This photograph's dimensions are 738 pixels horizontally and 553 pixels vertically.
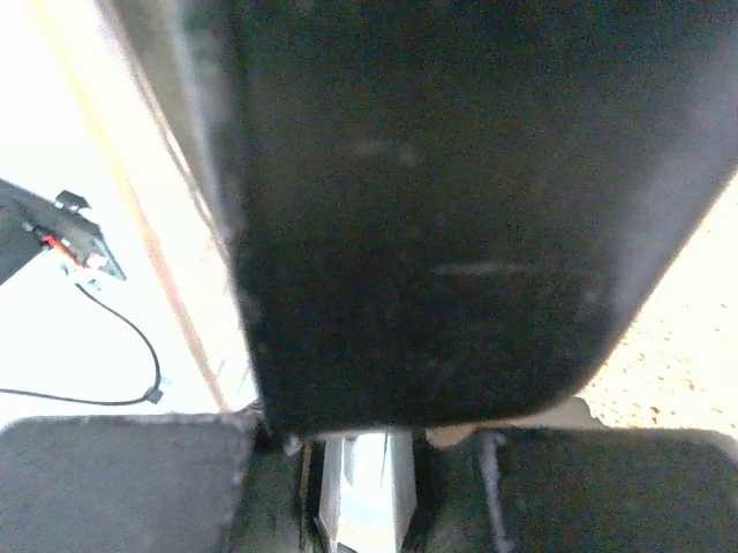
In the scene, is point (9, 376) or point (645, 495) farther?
point (9, 376)

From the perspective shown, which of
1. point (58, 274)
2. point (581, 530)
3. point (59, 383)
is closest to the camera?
point (581, 530)

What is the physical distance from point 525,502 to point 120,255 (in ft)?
1.315

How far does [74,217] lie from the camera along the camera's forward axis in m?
0.348

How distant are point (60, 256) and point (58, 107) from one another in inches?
9.17

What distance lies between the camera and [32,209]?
0.349 metres

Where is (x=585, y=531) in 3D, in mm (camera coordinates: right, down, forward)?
(14, 17, 30)

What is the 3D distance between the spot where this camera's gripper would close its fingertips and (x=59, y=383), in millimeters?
923

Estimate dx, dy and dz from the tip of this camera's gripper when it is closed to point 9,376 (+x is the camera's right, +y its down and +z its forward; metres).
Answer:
(-0.642, 0.160, 0.641)

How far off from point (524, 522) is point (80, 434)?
0.108 ft

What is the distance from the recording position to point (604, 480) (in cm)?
3.2

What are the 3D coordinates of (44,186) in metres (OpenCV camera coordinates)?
(-0.245, -0.067, 0.333)

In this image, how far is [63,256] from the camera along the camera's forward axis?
417 millimetres

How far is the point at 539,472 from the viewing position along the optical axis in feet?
0.105

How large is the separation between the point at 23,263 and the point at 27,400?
589 mm

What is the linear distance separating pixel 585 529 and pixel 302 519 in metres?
0.042

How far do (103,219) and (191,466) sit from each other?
0.361m

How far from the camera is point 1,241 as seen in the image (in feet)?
1.154

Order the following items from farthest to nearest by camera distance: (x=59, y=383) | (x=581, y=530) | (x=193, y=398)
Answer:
1. (x=59, y=383)
2. (x=193, y=398)
3. (x=581, y=530)

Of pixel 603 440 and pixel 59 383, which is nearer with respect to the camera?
pixel 603 440

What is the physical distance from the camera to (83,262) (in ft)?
1.340

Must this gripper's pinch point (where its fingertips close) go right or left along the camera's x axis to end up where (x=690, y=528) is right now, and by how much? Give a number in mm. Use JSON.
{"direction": "right", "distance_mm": 23}

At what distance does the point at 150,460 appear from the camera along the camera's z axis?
0.104 feet

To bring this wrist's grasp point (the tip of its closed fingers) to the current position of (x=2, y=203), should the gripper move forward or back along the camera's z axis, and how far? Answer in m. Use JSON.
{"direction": "forward", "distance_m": 0.205}

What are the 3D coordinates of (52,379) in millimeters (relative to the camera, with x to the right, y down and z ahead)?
(-598, 193, 833)

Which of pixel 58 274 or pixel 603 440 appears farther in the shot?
pixel 58 274

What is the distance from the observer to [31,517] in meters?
0.029
